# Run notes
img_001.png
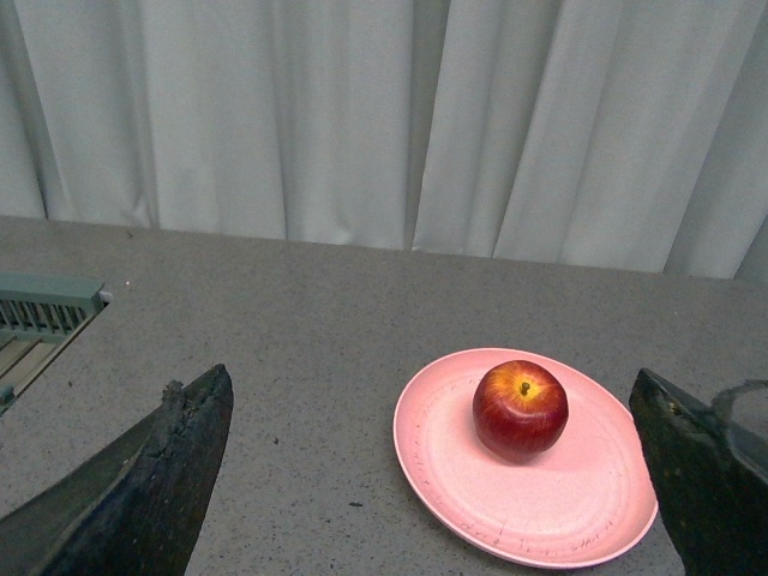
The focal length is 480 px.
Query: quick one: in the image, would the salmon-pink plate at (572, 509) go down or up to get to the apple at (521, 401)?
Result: up
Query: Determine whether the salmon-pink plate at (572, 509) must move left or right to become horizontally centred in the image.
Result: left
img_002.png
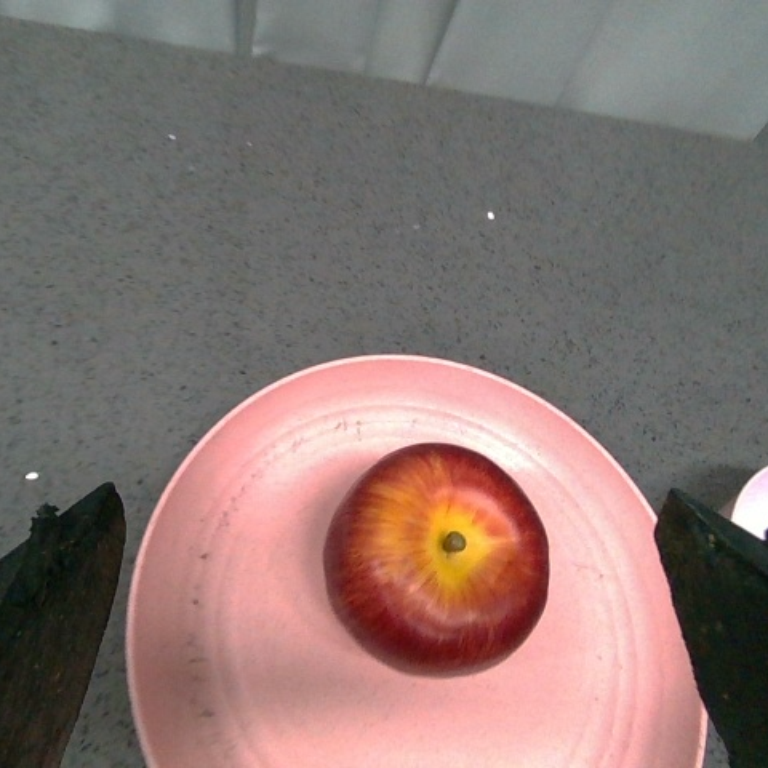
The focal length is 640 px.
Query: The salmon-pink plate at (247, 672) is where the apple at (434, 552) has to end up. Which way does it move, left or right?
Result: left
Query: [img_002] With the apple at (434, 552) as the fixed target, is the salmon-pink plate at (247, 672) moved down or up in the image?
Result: up
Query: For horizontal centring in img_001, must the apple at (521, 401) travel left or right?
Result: left
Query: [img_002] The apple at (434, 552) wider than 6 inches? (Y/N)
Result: N
